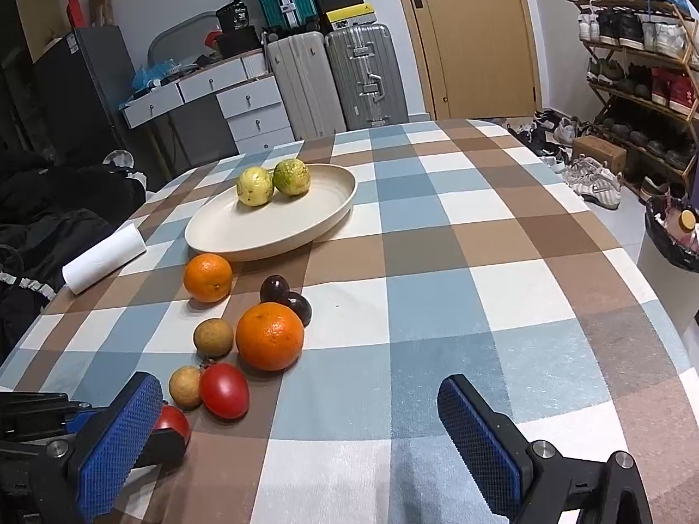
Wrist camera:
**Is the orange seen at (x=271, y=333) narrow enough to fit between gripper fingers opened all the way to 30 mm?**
no

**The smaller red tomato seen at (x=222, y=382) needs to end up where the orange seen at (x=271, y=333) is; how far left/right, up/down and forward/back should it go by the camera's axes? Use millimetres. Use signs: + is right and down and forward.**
27, -27, 9

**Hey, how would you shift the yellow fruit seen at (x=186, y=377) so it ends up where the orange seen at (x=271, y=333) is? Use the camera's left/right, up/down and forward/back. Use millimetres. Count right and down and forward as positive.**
54, -29, -4

